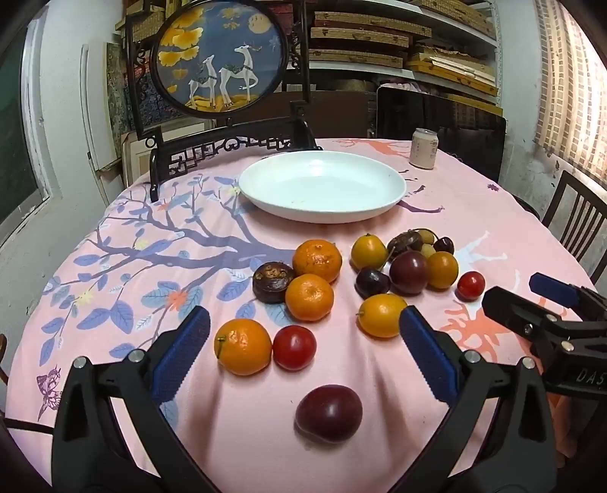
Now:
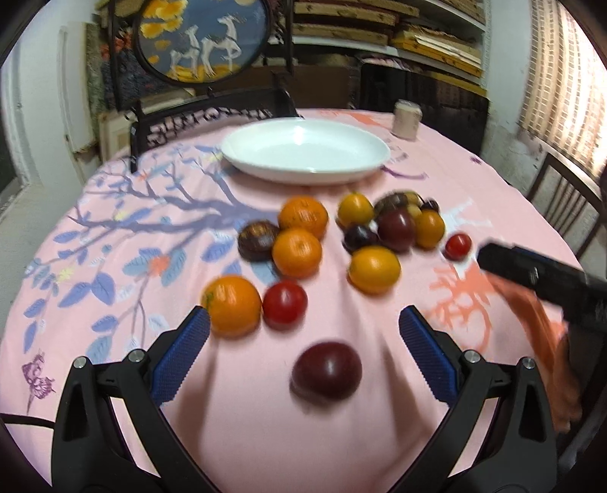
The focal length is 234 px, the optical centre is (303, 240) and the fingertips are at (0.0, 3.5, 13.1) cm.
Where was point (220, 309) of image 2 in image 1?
[231, 350]
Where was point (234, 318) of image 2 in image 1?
[245, 359]
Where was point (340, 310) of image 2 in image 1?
[347, 355]
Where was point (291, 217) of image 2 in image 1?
[305, 261]
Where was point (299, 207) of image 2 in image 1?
[313, 251]
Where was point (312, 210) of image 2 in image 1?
[326, 254]
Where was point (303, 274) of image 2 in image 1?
[314, 319]
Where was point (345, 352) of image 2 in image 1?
[347, 398]
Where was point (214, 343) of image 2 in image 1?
[223, 375]
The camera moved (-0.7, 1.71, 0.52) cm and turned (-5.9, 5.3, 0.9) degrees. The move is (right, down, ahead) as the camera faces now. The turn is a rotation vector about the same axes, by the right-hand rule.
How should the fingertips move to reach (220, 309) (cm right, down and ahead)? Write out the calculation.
Same point in image 1: (231, 350)
Lens distortion: too large to triangulate
Estimated depth ≈ 12.8 cm
Right of the camera ≈ -4.9 cm
Down from the camera ≈ 4.1 cm
Offset = (right, down, depth) − fingertips = (-4.9, 4.1, 12.8) − (0.0, 3.5, 13.1) = (-4.9, 0.6, -0.3) cm
If I closed now, would that point be between the fingertips? maybe
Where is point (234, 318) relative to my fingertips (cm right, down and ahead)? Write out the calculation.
Same point in image 1: (245, 359)
Lens distortion: too large to triangulate
Estimated depth ≈ 13.0 cm
Right of the camera ≈ -4.1 cm
Down from the camera ≈ 4.7 cm
Offset = (right, down, depth) − fingertips = (-4.1, 4.7, 13.0) − (0.0, 3.5, 13.1) = (-4.1, 1.2, -0.1) cm
If I closed now, would that point be between the fingertips? maybe
